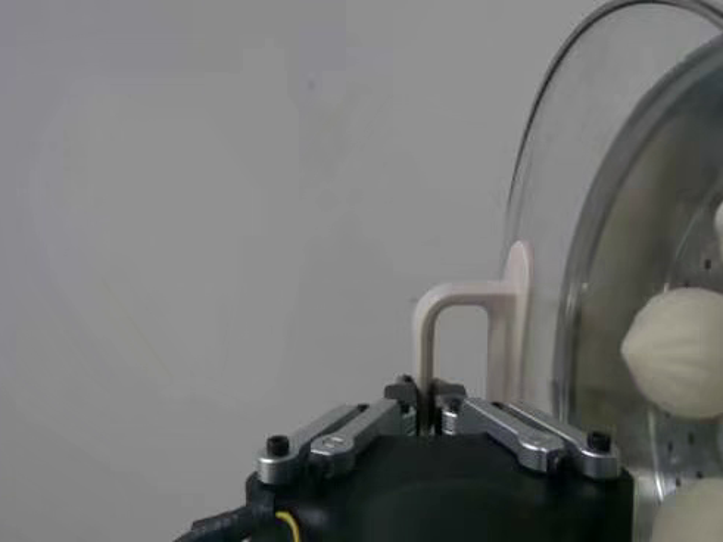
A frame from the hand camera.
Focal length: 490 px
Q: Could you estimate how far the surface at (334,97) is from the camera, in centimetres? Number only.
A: 51.7
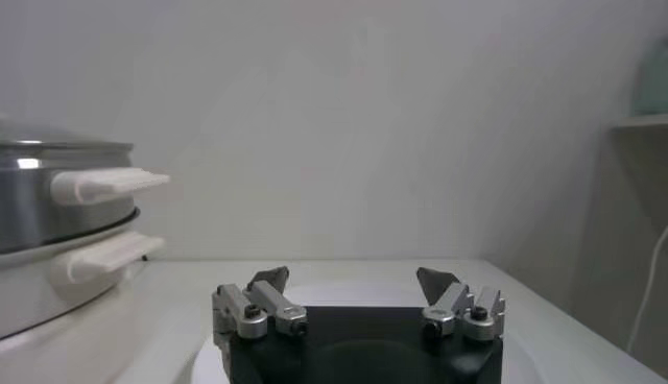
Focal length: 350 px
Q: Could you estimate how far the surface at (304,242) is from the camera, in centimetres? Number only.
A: 68.1
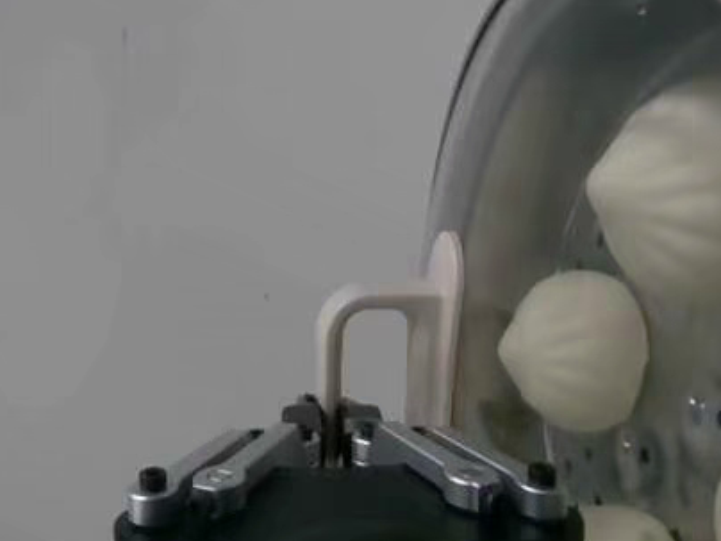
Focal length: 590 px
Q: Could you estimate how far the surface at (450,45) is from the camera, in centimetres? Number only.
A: 52.6
